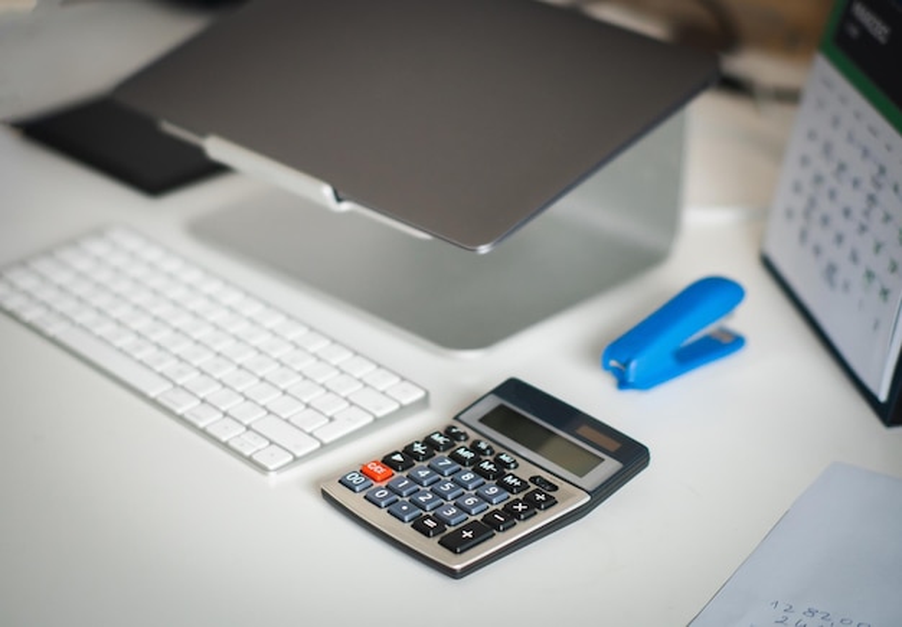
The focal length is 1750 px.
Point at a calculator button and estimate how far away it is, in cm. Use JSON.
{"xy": [466, 536], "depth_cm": 81.4}
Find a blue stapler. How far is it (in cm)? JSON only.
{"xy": [676, 336], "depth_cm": 94.0}
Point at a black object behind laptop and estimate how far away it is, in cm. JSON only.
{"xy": [123, 146], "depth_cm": 117.6}
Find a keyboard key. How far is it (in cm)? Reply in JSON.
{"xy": [286, 436], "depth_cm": 88.7}
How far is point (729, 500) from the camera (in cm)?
86.2
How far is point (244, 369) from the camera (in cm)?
93.6
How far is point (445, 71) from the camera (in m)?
1.003
